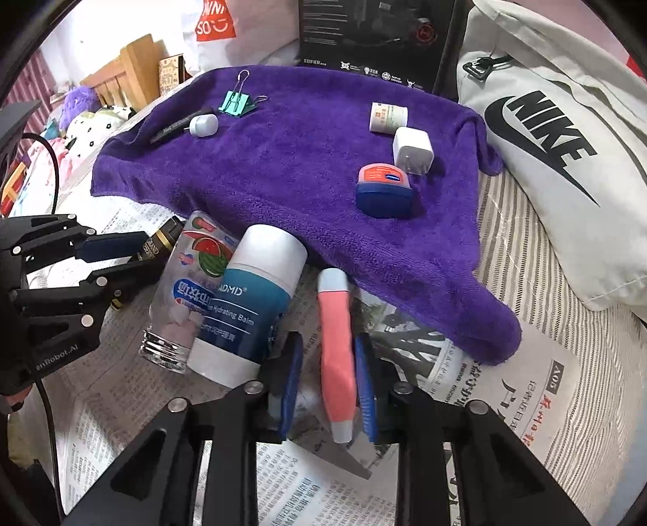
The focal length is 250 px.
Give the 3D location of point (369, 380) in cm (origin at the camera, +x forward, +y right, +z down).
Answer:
(8.2, 1.7, 4.2)

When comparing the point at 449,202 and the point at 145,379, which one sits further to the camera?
the point at 449,202

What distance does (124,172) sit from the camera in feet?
0.507

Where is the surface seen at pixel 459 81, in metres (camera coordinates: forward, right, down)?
(0.210, 0.162, -0.223)

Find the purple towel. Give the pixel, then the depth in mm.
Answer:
(290, 170), 178 mm

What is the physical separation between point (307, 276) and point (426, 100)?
208 mm

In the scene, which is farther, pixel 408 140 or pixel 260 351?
pixel 408 140

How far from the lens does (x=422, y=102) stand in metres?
0.197

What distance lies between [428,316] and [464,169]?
10.4cm

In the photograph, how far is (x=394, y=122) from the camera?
0.184 metres

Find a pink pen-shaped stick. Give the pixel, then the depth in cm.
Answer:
(337, 358), 10.9 cm

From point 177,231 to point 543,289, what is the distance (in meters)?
0.270

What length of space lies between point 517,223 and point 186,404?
246 millimetres

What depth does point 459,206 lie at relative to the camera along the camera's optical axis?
12.7cm

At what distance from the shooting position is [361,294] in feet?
0.446

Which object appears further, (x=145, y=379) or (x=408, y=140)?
(x=408, y=140)

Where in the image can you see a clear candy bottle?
[188, 285]

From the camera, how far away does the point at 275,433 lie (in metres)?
0.058

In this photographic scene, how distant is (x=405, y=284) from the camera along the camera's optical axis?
107 mm

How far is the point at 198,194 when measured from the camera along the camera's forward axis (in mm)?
129
